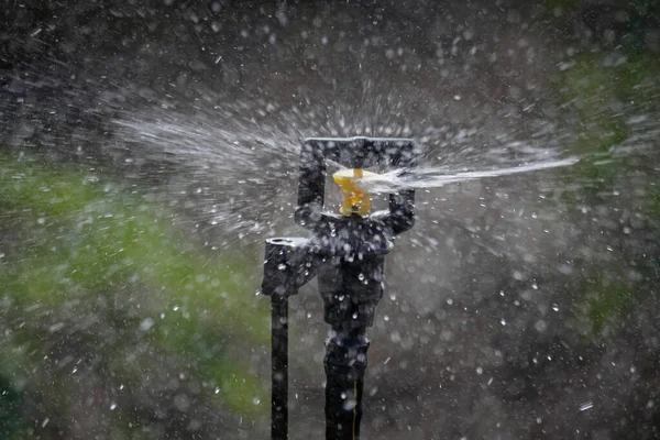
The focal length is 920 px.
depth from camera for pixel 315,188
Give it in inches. I'd estimate 12 inches.
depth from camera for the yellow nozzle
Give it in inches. I'd estimate 13 inches.
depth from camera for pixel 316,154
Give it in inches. I'd estimate 12 inches.
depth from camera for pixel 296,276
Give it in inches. I'd estimate 13 inches.
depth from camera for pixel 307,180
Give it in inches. I'd estimate 12 inches.
